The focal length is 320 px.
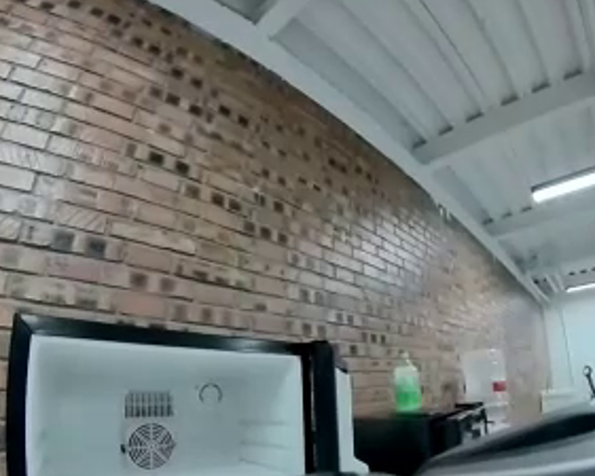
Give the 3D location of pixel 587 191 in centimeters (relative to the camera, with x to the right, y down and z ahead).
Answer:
(293.9, -66.0, 263.0)

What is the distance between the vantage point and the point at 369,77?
6.457 ft

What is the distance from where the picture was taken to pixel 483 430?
0.837 meters

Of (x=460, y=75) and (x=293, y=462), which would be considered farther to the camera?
(x=460, y=75)

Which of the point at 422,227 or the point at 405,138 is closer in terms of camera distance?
the point at 422,227

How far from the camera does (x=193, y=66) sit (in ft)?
3.705

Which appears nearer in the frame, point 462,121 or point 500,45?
point 500,45

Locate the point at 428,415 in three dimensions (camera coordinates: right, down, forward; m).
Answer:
(0.377, 0.498, 0.765)

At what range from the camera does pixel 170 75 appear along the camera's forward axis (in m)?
1.048

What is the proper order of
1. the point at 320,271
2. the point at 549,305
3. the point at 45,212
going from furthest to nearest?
the point at 549,305 > the point at 320,271 > the point at 45,212

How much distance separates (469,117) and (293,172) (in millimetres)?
1645

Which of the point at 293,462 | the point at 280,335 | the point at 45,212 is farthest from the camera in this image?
the point at 280,335

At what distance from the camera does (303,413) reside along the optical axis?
453mm

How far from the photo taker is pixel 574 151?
7.325ft

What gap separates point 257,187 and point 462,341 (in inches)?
67.32

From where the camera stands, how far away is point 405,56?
180.7 centimetres

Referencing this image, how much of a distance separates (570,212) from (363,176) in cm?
270.7

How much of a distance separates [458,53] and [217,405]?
2170 mm

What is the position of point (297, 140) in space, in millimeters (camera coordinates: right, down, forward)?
(-3, -411, 1372)

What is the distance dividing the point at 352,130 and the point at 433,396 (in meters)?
1.507

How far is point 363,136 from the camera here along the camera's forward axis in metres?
1.799

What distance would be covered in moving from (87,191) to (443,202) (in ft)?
7.623

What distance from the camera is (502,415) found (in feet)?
4.440
